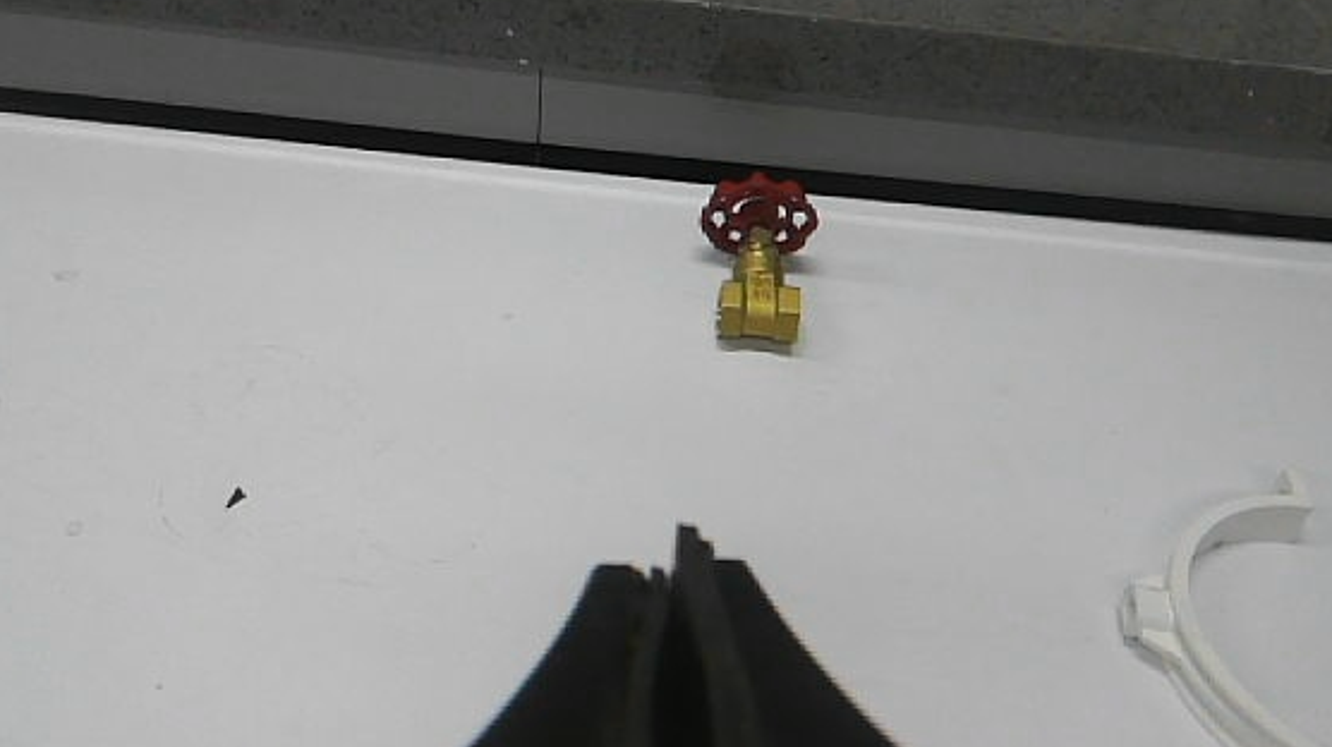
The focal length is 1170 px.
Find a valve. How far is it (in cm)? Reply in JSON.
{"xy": [755, 219], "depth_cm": 52.9}
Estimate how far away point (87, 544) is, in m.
0.396
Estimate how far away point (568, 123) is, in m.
0.582
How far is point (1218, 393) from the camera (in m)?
0.511
